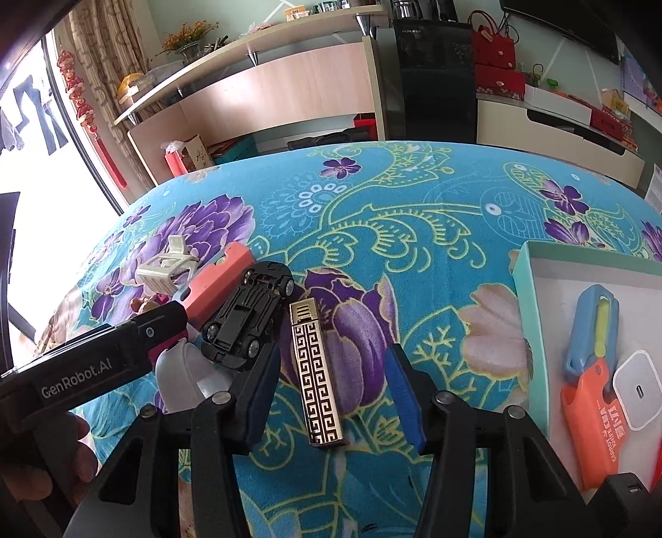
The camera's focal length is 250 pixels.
i want the gold patterned lighter at (315,378) where the black toy car at (247,322) is. how far left/right, up/down and forward/back in camera terms? (in centimetres)
3.9 centimetres left / 2.3 centimetres up / 2.2 centimetres forward
Is the gold patterned lighter at (315,378) too wide to fit between gripper fingers opened all the way to 3 centimetres?
no
